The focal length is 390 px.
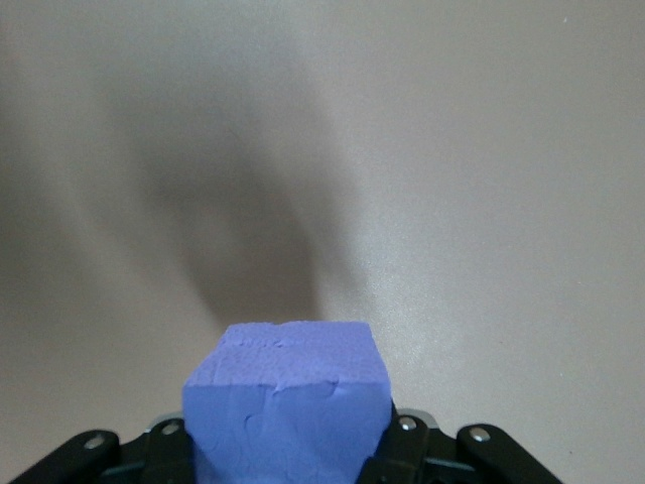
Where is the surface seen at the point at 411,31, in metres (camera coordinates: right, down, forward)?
(0.053, -0.128, 0.235)

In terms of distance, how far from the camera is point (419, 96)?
0.780 ft

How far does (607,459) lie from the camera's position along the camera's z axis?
0.849ft

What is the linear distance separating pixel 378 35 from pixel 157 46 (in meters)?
0.133

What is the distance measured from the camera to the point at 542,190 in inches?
9.60

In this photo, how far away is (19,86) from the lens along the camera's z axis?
0.761 feet

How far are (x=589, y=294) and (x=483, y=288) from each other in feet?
0.229

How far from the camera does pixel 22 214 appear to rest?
238 mm

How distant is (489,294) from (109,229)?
0.242 m

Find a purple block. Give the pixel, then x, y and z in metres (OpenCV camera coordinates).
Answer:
[286, 388], at (-0.010, 0.040, 0.107)

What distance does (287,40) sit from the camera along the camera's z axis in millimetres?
234

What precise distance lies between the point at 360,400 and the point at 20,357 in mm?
246

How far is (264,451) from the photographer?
10.9 centimetres

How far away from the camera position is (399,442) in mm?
105

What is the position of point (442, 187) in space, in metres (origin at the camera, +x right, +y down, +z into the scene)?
(0.074, -0.035, 0.243)
